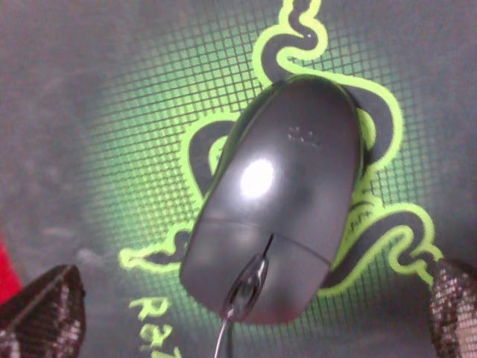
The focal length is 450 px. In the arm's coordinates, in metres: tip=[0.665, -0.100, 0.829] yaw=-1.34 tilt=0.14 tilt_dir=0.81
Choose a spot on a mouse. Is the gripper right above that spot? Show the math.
Mouse: pixel (269, 227)
Spot straight below the gripper: (259, 223)
Error right in the picture ≈ 0.004 m
Error up in the picture ≈ -0.002 m
Picture right, in the arm's axes = (cos(yaw), sin(yaw)) = (cos(-1.34), sin(-1.34)) = (0.229, -0.973)
Picture up, in the arm's axes = (-sin(yaw), cos(yaw)) = (0.973, 0.229)
Move = error right × picture right + error up × picture up = 0.004 × (0.229, -0.973) + (-0.002) × (0.973, 0.229) = (-0.001, -0.004) m
Target = tip + move = (0.665, -0.100) + (-0.001, -0.004) = (0.664, -0.104) m
Distance to move = √((-0.001)² + (-0.004)²) = 0.004 m
Lined up (within 0.02 m)? 0.004 < 0.02, so yes
